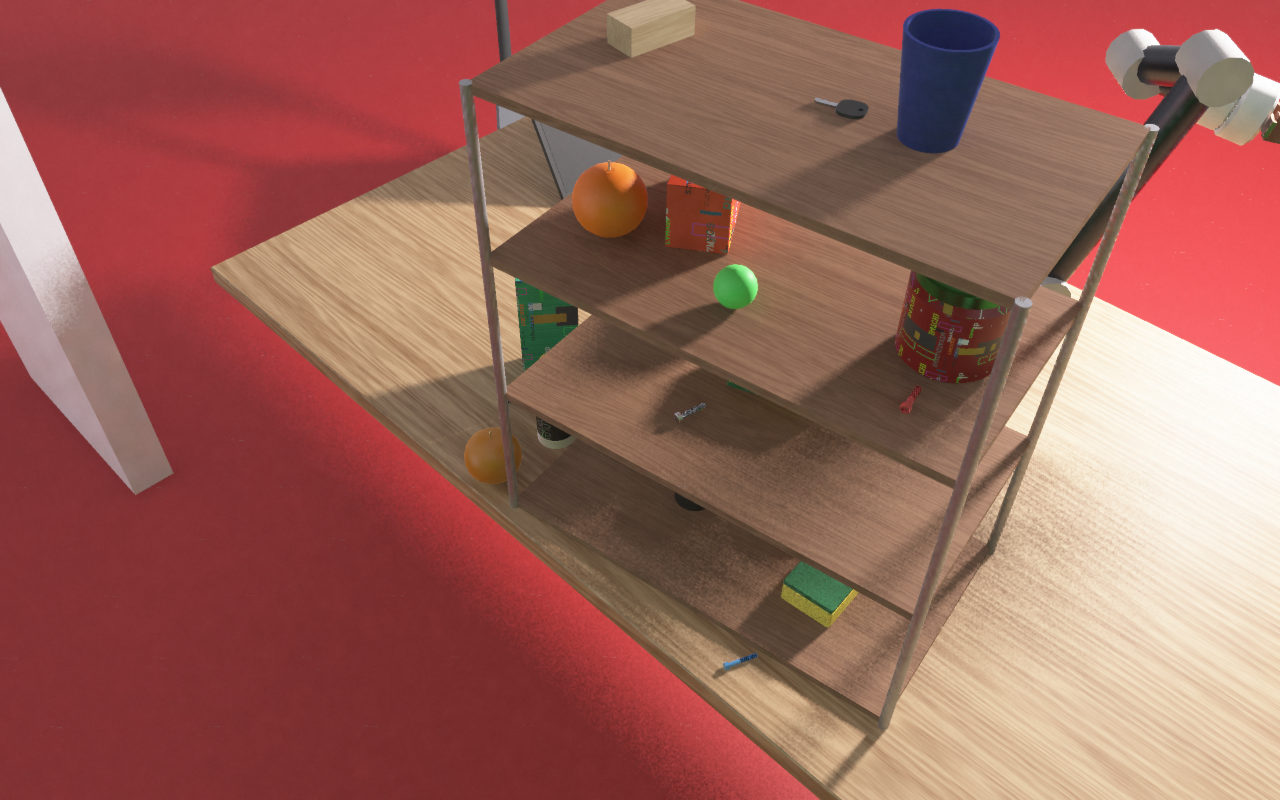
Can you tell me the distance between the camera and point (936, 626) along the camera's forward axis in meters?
1.162

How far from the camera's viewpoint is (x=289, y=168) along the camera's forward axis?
305.8 cm

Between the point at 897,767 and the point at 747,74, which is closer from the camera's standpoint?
the point at 747,74

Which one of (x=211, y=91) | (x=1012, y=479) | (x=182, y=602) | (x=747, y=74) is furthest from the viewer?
(x=211, y=91)

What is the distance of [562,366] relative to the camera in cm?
118.6

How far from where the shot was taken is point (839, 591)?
1154 millimetres

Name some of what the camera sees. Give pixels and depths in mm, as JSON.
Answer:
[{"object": "ball", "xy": [735, 286], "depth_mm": 947}, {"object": "cup", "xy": [941, 76], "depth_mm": 777}]

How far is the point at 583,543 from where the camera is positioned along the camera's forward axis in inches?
49.01

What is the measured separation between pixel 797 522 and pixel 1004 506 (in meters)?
0.294

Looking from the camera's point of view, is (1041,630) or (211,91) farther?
(211,91)

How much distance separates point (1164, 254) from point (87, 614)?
2.638 m

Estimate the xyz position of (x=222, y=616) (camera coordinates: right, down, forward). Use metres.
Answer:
(-0.772, 0.400, 1.987)

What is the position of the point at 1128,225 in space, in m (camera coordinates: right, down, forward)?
(1.314, -0.469, 2.889)

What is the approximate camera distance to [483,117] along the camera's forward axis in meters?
3.266

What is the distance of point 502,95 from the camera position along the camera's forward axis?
0.888 m

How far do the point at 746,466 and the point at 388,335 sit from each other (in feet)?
2.124

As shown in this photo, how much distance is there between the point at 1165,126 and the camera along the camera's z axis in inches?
48.88

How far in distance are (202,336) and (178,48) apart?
152.8cm
